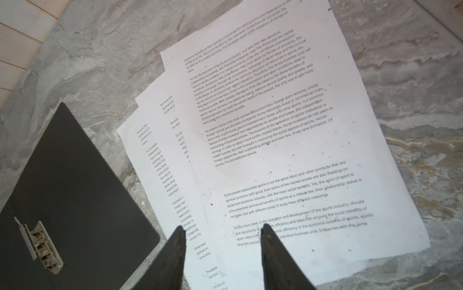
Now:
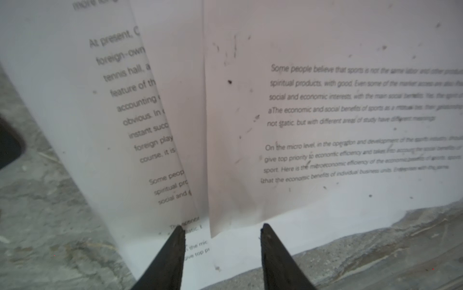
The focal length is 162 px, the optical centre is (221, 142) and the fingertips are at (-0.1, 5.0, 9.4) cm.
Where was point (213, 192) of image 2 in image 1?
[219, 251]
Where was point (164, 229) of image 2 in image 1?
[204, 273]
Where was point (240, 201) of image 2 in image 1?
[231, 256]
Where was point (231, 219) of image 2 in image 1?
[231, 267]
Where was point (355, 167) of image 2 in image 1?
[290, 231]
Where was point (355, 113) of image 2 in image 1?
[272, 203]
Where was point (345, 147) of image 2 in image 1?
[277, 221]
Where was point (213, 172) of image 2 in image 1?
[216, 242]
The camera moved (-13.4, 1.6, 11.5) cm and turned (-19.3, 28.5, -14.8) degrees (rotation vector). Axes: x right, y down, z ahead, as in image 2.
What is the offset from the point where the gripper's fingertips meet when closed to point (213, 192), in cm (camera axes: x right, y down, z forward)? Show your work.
In image 1: (219, 251)
Lens distortion: small
Without the rotation = (219, 251) rotated by (19.3, -28.5, 14.8) degrees = (115, 181)
Disparity in x = 115 - 213 = -98 px
Pixels from centre = 115 - 221 = -106 px
Depth = (focal length × move right - pixels from centre × move ahead) / disparity = (162 × (-13.4) - (-106) × 11.5) / (-98) = (-2170.8 - (-1219)) / (-98) = -951.8 / (-98) = 9.7 cm
Right of the camera ≈ -0.4 cm
Down from the camera ≈ 2.8 cm
Offset = (right, down, depth) - fingertips = (-0.4, 2.8, 9.7) - (-0.1, 5.0, 9.4) = (-0.3, -2.2, 0.3) cm
Between the fingers? no
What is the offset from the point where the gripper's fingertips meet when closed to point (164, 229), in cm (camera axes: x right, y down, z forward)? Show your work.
In image 1: (204, 273)
Lens distortion: small
Without the rotation = (204, 273) rotated by (19.3, -28.5, 14.8) degrees = (93, 199)
Disparity in x = 93 - 164 = -71 px
Pixels from centre = 93 - 221 = -128 px
Depth = (focal length × move right - pixels from centre × move ahead) / disparity = (162 × (-13.4) - (-128) × 11.5) / (-71) = (-2170.8 - (-1472)) / (-71) = -698.8 / (-71) = 9.8 cm
Right of the camera ≈ -3.4 cm
Down from the camera ≈ 5.0 cm
Offset = (right, down, depth) - fingertips = (-3.4, 5.0, 9.8) - (-0.1, 5.0, 9.4) = (-3.3, 0.0, 0.4) cm
Between the fingers? maybe
